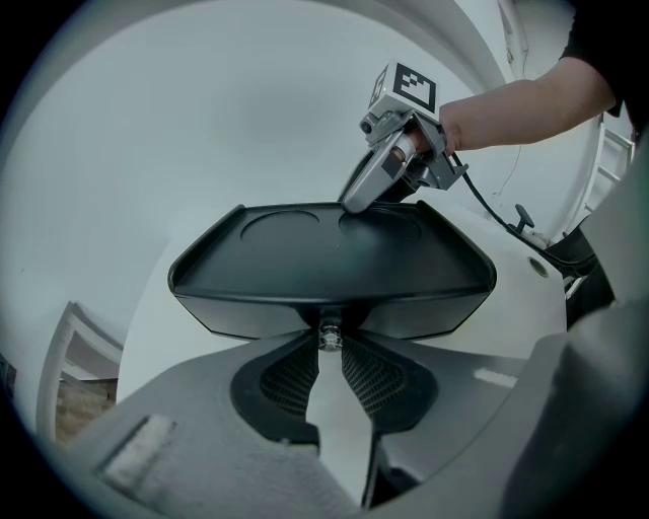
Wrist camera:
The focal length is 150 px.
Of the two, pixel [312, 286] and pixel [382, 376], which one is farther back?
Pixel [312, 286] sits farther back.
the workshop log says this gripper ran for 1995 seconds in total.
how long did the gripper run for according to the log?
1995 seconds
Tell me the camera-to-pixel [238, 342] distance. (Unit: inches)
Roughly 5 in.
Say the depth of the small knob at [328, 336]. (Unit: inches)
Roughly 4 in.
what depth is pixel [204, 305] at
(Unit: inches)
Depth: 4 in.
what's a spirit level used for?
it's used to check whether a surface is perfectly horizontal or vertical.
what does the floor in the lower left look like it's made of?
it looks like wood, or something with a wood pattern.
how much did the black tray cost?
can't tell from the photo
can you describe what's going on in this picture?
a gripper at the bottom of the view is at the near side of a black tray over a white table. someone reaches in from the right with a handheld device that has a black and white square marker on it, touching the far side of the tray. the walls are pale and there's white furniture around the edges.
